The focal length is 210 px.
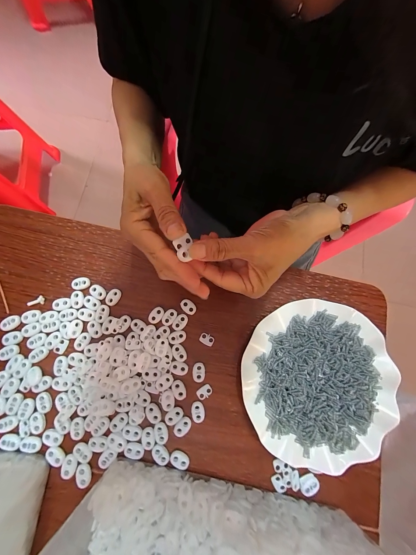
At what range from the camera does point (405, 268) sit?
1491 millimetres

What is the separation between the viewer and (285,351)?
264mm

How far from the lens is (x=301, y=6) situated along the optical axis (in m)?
0.140

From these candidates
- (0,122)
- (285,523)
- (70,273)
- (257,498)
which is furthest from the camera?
(0,122)

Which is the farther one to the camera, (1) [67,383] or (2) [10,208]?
(2) [10,208]

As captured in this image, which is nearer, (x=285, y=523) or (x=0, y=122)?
(x=285, y=523)

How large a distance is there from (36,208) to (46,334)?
72.6 cm

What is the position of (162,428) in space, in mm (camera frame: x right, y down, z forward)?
(-54, 178, 250)

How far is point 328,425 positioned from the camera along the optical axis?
242mm

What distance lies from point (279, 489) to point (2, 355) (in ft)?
1.194

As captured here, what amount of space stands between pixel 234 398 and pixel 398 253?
6.296ft

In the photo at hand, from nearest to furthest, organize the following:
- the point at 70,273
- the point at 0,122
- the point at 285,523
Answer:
the point at 285,523, the point at 70,273, the point at 0,122

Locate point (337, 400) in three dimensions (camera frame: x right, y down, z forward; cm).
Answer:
(15.3, 14.6, 25.1)

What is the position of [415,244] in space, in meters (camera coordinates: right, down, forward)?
(1.450, -0.230, 1.477)

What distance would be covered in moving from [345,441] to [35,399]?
1.192 feet

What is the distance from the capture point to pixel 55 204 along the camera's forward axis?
2.729 ft

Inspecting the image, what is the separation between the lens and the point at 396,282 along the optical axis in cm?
153.4

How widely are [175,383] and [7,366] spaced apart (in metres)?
0.200

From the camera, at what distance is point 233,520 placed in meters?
0.198

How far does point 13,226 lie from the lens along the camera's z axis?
0.965ft

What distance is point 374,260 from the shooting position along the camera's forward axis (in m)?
1.698

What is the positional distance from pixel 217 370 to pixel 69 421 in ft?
0.596

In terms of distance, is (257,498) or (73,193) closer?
(257,498)
